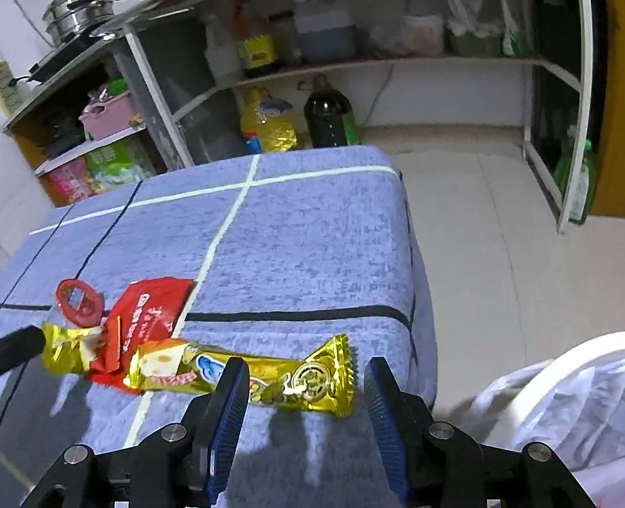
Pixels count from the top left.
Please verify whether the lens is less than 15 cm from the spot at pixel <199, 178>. no
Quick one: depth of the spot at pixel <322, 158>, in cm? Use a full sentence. The distance from the camera to the spot at pixel <322, 158> is 31.7 cm.
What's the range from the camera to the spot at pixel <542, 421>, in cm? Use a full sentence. Measured from the camera, the spot at pixel <542, 421> is 16.5 cm away.
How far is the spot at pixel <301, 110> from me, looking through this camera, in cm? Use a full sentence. The spot at pixel <301, 110> appears at a camera distance of 105.0 cm.
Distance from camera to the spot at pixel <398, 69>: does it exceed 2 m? no
